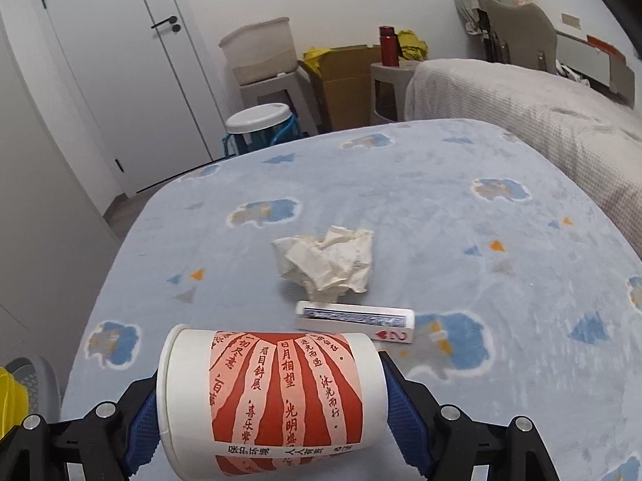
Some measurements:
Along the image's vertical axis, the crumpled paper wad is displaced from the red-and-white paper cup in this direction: up.
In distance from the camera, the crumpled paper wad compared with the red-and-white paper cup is farther.
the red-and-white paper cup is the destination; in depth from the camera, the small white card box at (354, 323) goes closer
